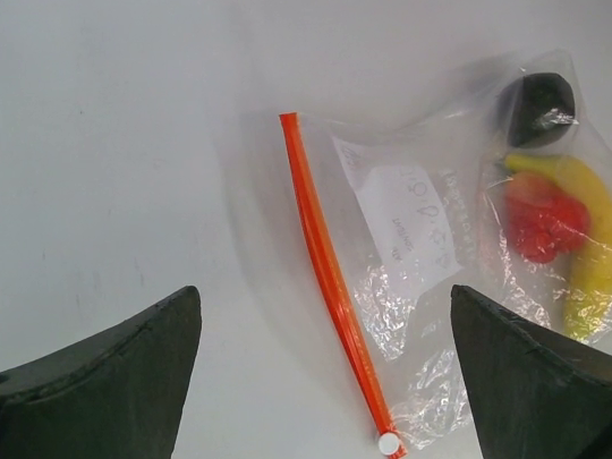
If the yellow banana were pushed a little toward the left edge of the frame, would it get farther from the centre?
Answer: No
Using clock directions with 12 straight ahead, is the yellow banana nearer 3 o'clock or 9 o'clock for someone behind the camera facing the same way?
Answer: 3 o'clock
